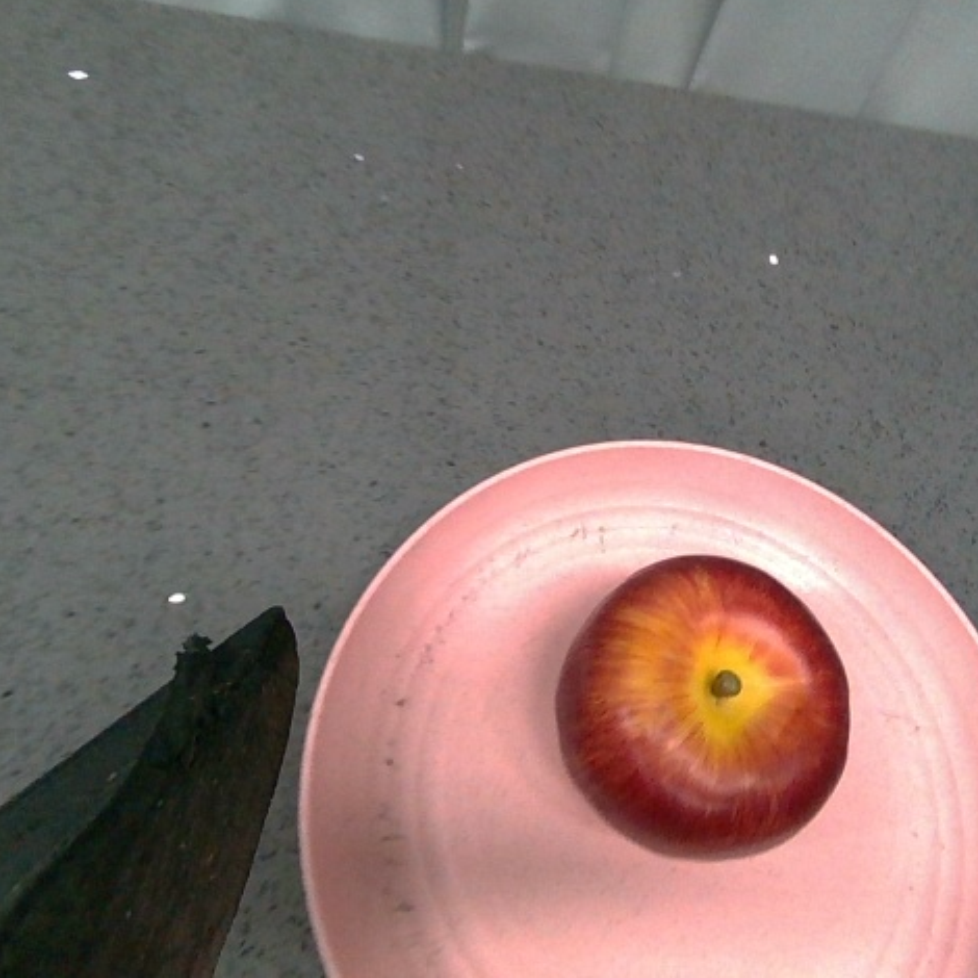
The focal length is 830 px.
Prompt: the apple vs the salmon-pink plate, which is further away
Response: salmon-pink plate

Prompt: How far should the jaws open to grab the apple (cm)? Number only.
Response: 7.5

